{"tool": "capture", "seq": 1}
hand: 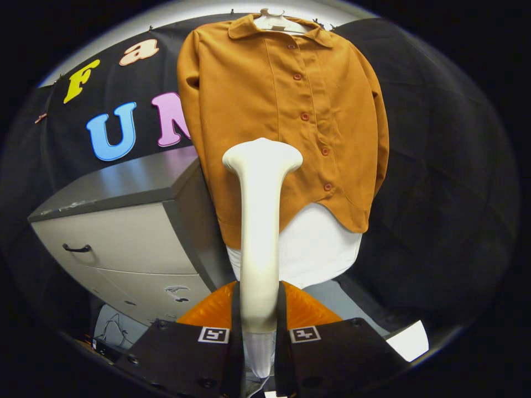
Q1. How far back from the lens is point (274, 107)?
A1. 29.2 cm

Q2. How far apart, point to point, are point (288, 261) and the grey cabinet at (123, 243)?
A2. 35.1 cm

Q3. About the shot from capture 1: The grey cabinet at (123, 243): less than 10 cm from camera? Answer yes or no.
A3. No

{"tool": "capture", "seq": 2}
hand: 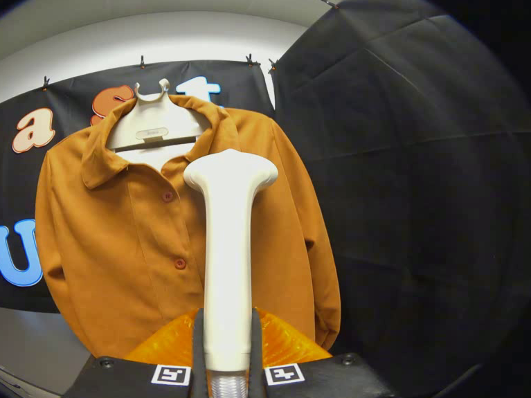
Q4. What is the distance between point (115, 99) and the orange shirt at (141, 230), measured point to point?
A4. 88.3 cm

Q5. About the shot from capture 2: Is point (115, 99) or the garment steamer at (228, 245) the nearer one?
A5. The garment steamer at (228, 245)

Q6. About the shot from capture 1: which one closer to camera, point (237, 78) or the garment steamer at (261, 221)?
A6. The garment steamer at (261, 221)

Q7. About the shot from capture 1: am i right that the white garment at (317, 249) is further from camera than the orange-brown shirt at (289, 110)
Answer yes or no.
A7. Yes

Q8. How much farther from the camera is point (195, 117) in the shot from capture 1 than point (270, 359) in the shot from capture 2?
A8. 20.5 cm

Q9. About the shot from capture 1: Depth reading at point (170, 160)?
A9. 31.1 cm

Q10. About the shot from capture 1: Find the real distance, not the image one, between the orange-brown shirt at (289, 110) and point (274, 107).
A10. 3.0 cm

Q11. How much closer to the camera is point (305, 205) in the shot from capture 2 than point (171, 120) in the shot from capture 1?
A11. 33.6 cm

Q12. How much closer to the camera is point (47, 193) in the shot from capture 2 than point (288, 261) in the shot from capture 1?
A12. 18.3 cm

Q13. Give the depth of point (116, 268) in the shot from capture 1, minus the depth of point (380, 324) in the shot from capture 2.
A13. -28.6 cm

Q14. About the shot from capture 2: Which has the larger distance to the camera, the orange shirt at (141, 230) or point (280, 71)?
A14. Point (280, 71)

